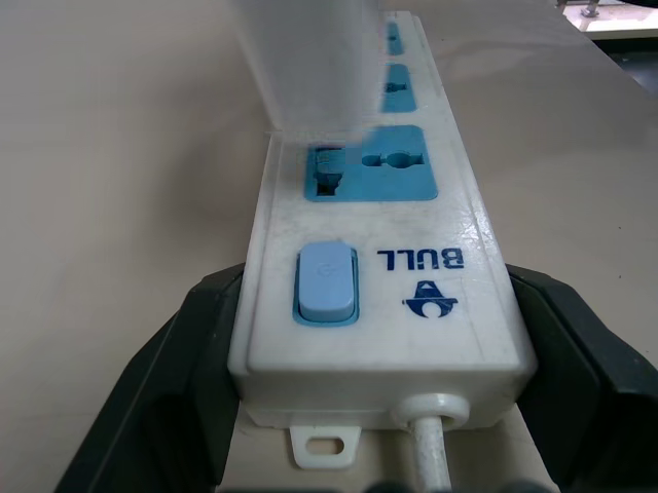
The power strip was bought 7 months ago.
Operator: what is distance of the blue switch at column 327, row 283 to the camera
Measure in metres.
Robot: 0.078 m
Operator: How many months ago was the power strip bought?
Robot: The power strip was bought 7 months ago.
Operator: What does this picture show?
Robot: A white power strip with blue sockets and a blue switch sits on a pale surface between two black gripper fingers, with a blurry white object over part of it.
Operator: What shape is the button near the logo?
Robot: A rectangle with rounded corners
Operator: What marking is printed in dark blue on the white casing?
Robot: The word "BULL" is printed upside down beside a logo of a head wearing a hat.
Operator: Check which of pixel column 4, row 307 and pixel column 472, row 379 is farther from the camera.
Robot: Pixel column 4, row 307
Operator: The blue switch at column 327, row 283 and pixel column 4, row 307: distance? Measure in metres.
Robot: 0.100 m
